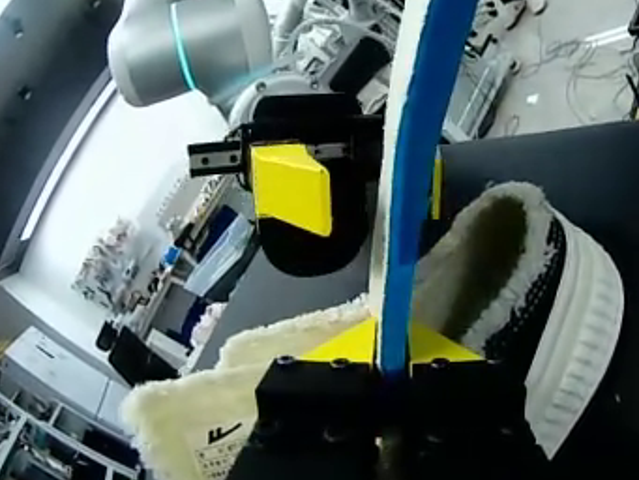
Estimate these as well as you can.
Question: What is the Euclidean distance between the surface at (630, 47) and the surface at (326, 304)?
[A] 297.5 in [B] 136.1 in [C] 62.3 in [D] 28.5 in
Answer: [C] 62.3 in

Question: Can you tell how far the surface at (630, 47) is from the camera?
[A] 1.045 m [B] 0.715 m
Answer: [A] 1.045 m

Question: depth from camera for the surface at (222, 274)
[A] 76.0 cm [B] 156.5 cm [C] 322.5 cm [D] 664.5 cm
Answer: [B] 156.5 cm

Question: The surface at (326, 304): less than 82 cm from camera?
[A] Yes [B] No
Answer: [A] Yes

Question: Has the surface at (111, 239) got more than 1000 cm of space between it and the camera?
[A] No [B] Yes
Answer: [A] No

